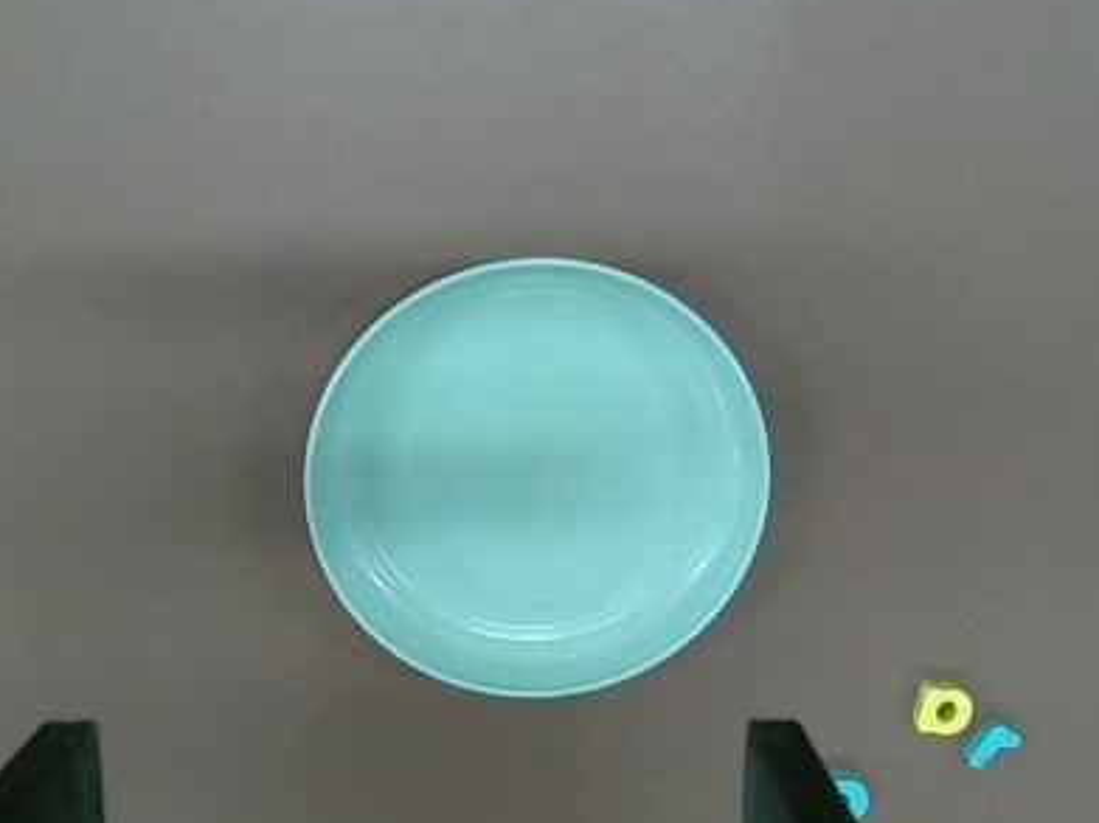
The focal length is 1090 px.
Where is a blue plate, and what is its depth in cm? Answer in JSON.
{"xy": [538, 448], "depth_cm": 48.2}
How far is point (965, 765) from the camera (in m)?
0.53
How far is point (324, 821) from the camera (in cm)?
52.4
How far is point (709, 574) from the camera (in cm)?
48.1
